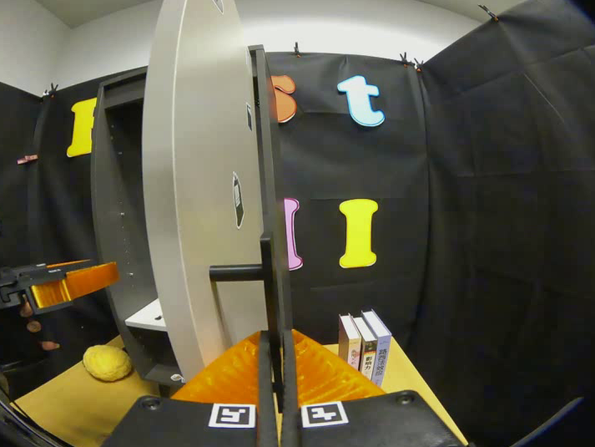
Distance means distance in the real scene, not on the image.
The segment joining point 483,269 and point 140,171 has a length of 42.6 inches.
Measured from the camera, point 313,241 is 38.1 inches away.
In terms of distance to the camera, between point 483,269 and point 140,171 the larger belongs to point 483,269.
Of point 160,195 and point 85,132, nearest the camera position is point 160,195.
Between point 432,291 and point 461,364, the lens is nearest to point 461,364.
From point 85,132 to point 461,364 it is 71.9 inches.
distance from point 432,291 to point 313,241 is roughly 21.8 inches
